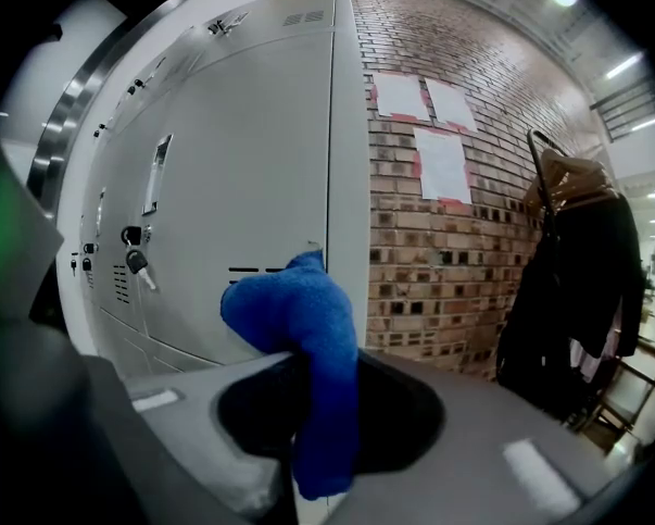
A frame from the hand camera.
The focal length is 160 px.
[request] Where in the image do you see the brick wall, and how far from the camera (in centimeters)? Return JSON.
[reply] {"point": [441, 263], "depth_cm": 50.2}
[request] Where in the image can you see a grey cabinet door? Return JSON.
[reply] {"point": [246, 174]}
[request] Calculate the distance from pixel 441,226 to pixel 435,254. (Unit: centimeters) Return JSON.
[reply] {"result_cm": 10.4}
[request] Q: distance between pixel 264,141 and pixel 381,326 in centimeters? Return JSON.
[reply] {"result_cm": 58.4}
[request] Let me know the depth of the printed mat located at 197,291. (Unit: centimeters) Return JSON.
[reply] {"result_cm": null}
